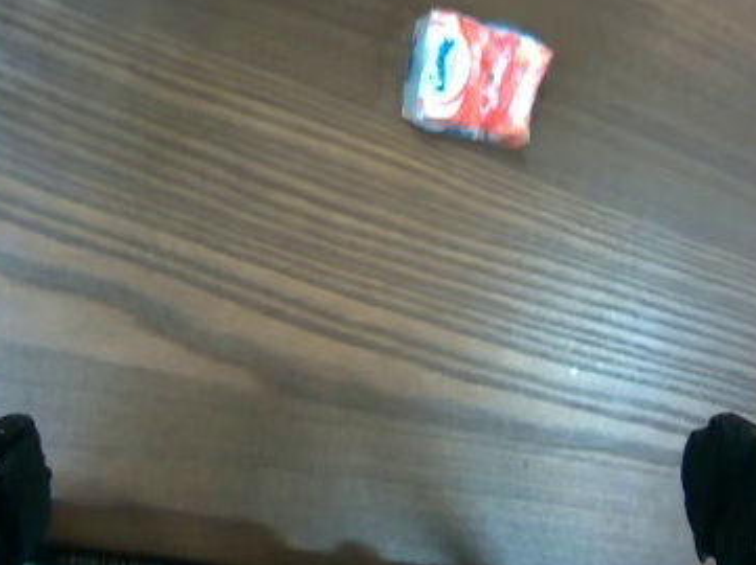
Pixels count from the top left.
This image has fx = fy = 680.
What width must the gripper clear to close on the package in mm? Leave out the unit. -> 65
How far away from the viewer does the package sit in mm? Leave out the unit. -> 335
